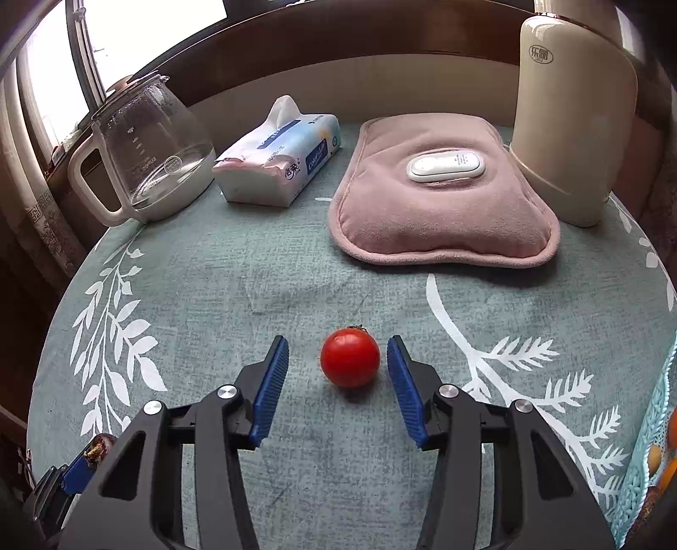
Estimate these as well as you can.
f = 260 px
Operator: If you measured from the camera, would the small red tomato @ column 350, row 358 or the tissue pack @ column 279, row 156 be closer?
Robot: the small red tomato
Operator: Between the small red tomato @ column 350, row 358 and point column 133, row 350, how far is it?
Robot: 18.3 cm
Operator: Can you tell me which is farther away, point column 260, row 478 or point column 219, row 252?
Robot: point column 219, row 252
